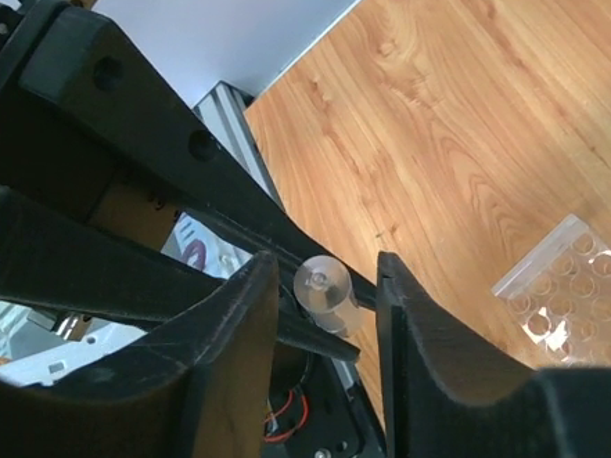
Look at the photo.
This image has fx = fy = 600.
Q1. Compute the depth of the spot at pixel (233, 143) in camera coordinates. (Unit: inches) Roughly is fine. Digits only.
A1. 25

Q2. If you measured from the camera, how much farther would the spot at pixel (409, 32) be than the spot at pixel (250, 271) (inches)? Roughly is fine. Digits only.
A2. 15

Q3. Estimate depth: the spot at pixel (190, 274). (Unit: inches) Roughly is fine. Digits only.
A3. 6

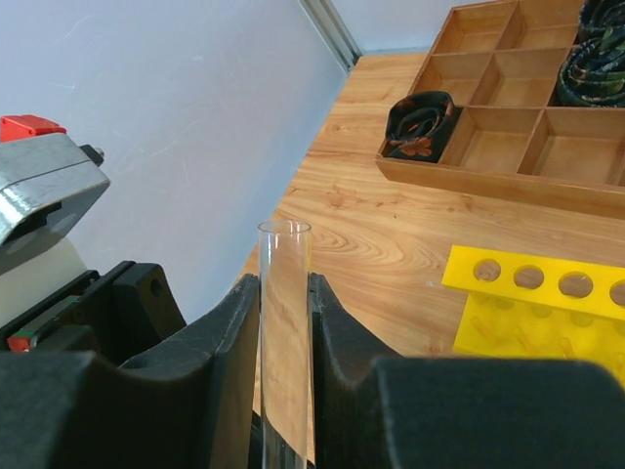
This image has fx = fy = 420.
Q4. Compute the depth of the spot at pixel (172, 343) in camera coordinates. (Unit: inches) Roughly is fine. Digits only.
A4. 3

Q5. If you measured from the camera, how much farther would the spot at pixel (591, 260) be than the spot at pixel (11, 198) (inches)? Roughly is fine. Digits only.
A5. 11

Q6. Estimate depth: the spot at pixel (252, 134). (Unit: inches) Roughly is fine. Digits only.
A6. 26

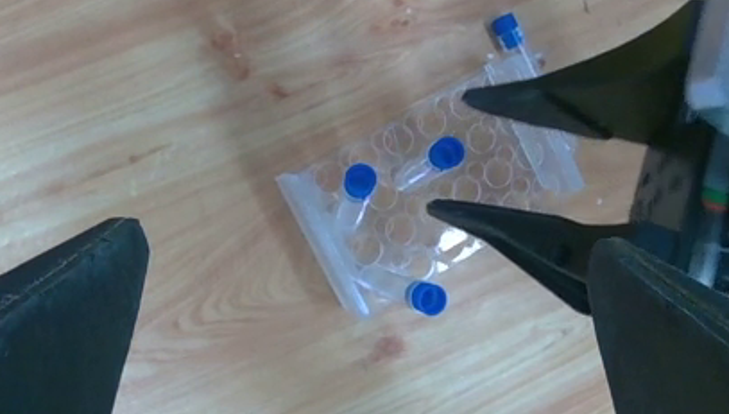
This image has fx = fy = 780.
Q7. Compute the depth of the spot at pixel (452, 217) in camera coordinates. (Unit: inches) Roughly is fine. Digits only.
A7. 12

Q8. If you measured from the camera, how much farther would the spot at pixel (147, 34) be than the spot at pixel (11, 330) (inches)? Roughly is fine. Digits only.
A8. 10

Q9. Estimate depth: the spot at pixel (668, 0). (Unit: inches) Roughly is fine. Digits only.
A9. 17

